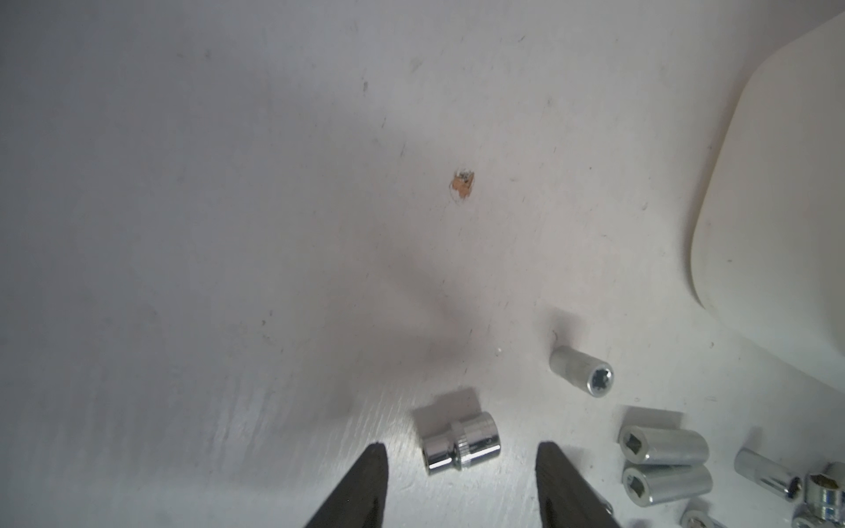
* **L/R offset from the fingertips to the short socket seen at x=649, y=446:** Right 0.103 m
* **hand-cam up/down offset from the tool axis to the short socket seen at x=649, y=446:** Down 0.048 m
* **gripper advance to level with the short socket seen at x=649, y=446:** 0.032 m
